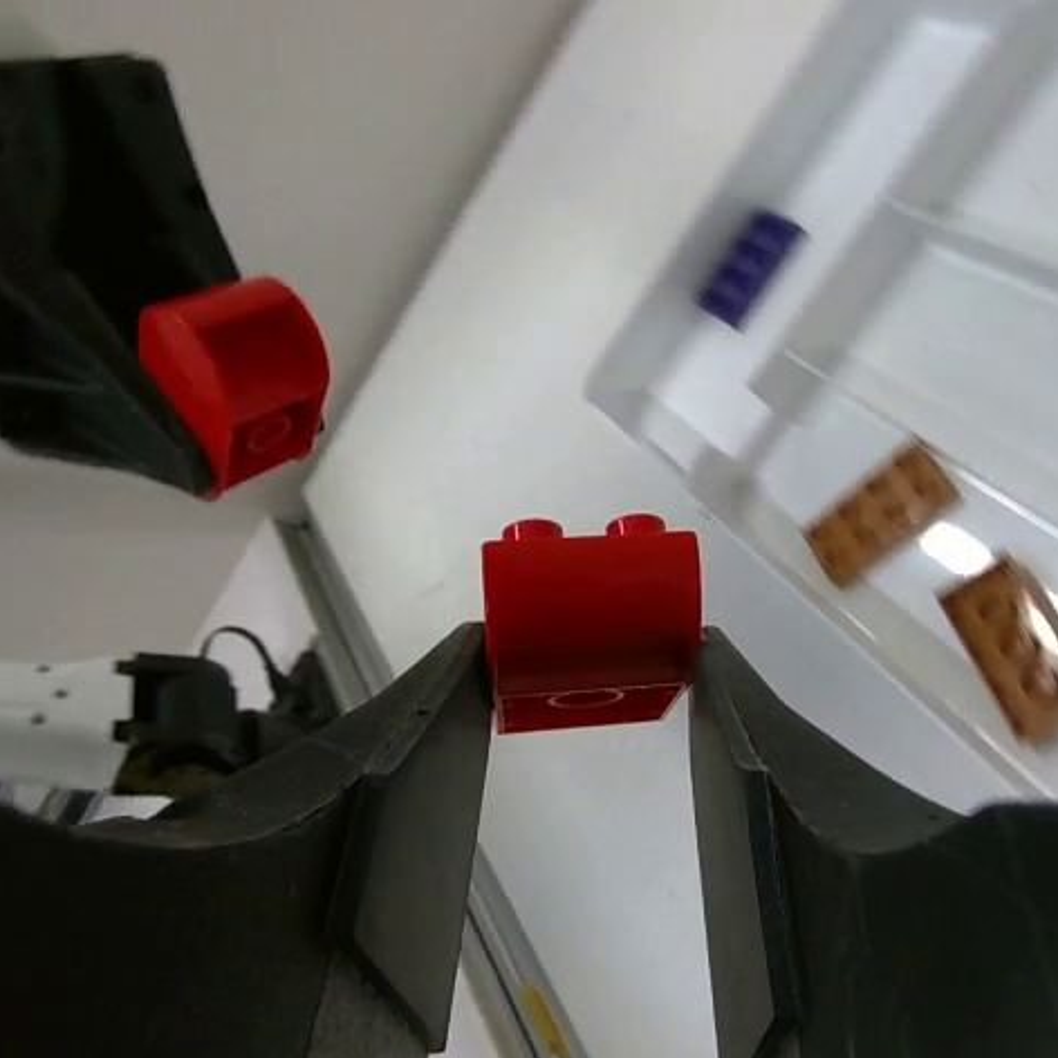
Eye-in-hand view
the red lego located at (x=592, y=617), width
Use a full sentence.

The true width of the red lego located at (x=592, y=617) is 31 mm.

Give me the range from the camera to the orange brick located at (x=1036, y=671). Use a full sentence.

The z-distance from the camera to the orange brick located at (x=1036, y=671) is 310 mm.

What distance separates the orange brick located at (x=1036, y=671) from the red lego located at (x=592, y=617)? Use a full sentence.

The real-world distance between the orange brick located at (x=1036, y=671) and the red lego located at (x=592, y=617) is approximately 239 mm.

